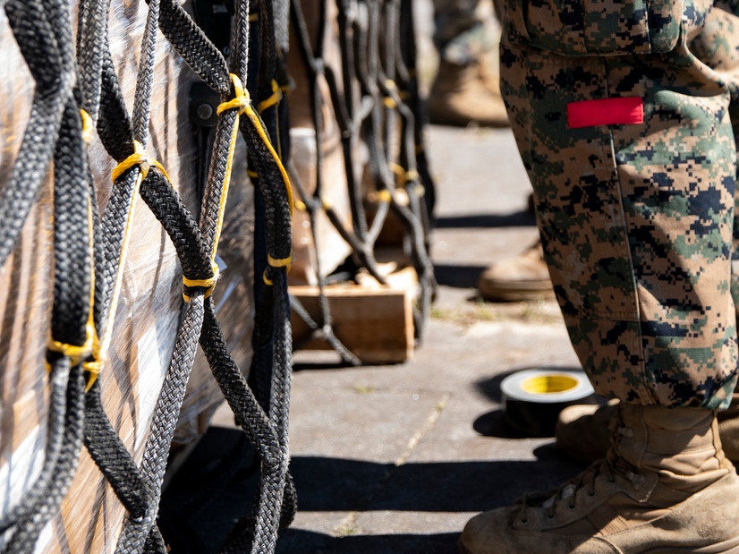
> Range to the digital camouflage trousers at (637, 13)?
~168.3 cm
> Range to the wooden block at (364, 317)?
~234.2 cm
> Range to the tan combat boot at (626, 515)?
~176.8 cm
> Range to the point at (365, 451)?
~207.7 cm
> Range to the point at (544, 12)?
~172.5 cm
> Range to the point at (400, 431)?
~213.4 cm
